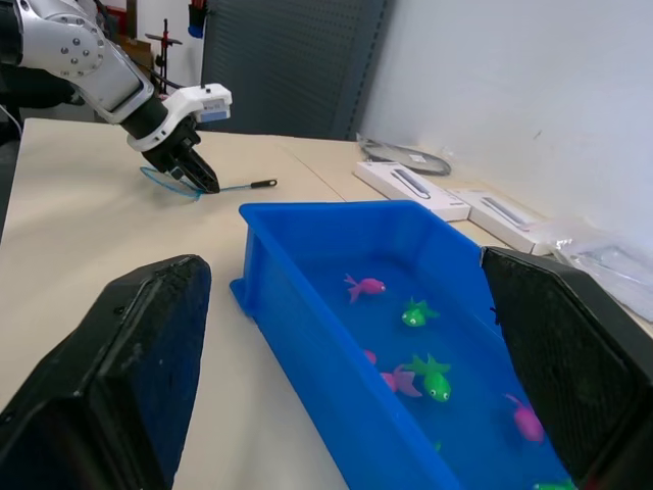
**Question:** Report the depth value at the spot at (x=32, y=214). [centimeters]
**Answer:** 37.6 centimeters.

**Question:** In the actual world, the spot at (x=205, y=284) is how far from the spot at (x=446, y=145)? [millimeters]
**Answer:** 928 millimeters.

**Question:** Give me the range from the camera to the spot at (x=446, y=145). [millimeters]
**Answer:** 941 millimeters.

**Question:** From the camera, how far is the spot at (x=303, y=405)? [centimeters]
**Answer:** 26.2 centimeters.

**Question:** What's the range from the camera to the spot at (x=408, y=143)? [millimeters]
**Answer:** 1045 millimeters.

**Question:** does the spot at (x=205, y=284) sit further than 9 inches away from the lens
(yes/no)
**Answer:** No.

